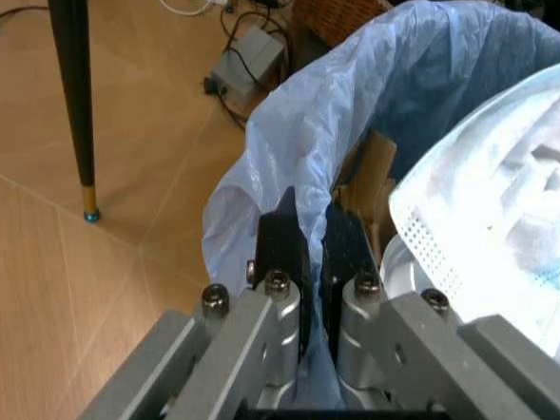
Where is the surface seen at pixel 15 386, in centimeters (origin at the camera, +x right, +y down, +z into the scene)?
(-45.8, 22.9, 53.4)

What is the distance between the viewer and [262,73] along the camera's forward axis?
94.4 cm

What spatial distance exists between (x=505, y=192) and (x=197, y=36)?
1.05 meters

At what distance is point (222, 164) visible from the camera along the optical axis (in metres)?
0.83

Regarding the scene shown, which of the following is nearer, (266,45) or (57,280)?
(57,280)

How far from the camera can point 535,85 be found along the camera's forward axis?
0.379 feet

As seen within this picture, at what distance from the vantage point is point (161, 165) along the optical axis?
2.562ft

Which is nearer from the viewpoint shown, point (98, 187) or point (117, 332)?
point (117, 332)

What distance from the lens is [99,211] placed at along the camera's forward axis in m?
0.69

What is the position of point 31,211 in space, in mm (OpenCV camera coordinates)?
(-533, 2, 659)

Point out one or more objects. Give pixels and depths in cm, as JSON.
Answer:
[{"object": "crinkled light-blue bag", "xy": [301, 128], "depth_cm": 12.5}]

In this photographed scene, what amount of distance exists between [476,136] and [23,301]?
0.75m

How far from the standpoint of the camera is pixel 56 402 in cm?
54.0

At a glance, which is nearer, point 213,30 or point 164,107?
point 164,107

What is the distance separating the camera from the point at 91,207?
0.66m

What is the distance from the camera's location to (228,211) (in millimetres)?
157

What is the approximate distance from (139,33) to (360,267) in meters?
1.06

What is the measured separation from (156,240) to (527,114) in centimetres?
69.9
